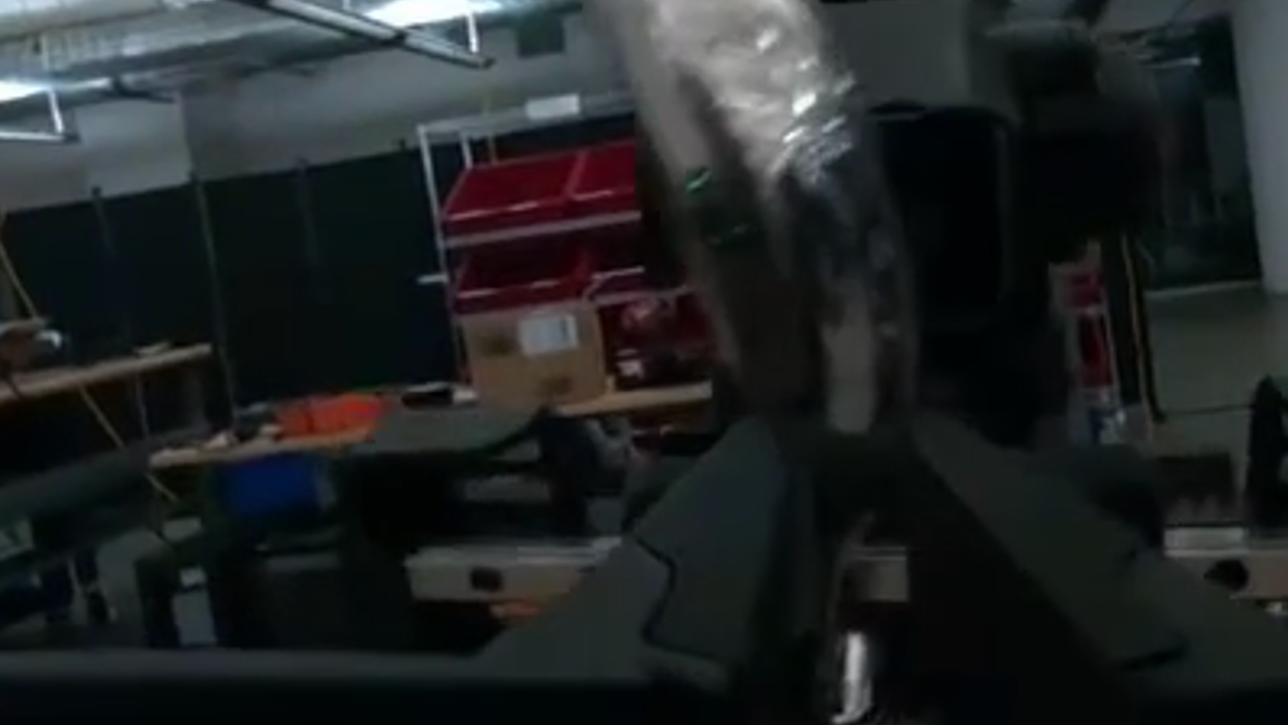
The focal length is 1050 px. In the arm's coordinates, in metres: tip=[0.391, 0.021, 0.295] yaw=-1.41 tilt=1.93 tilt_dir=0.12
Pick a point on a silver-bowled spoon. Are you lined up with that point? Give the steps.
Silver-bowled spoon: at (732, 114)
Spot straight below the gripper: (867, 467)
Error right in the picture ~ -0.010 m
Error up in the picture ~ -0.012 m (as if seen from straight overhead; perspective puts the point's pixel above the landing spot)
Picture right, in the arm's axes = (cos(yaw), sin(yaw)) = (cos(-1.41), sin(-1.41)) = (0.160, -0.987)
Picture up, in the arm's axes = (-sin(yaw), cos(yaw)) = (0.987, 0.160)
Move = error right * picture right + error up * picture up = -0.010 * (0.160, -0.987) + (-0.012) * (0.987, 0.160) = (-0.013, 0.008) m
New position = tip + move = (0.391, 0.021) + (-0.013, 0.008) = (0.378, 0.029) m
Distance to move = sqrt((-0.013)**2 + 0.008**2) = 0.015 m
Lined up (within 0.02 m)? 0.015 < 0.02, so yes
